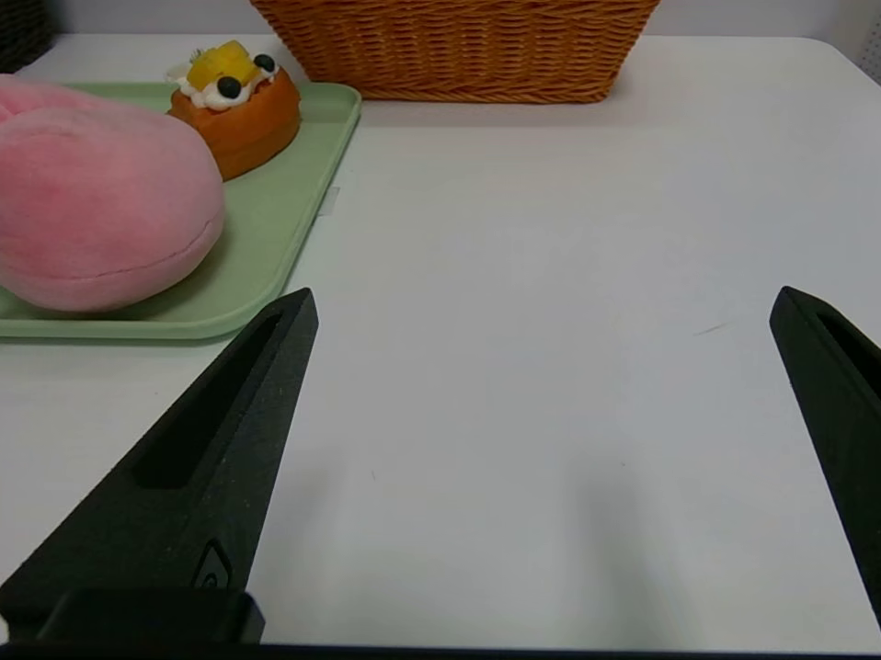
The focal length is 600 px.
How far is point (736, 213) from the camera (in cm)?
33.1
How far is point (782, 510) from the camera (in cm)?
19.7
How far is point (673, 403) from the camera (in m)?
0.23
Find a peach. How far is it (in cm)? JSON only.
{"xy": [72, 195], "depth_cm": 22.4}
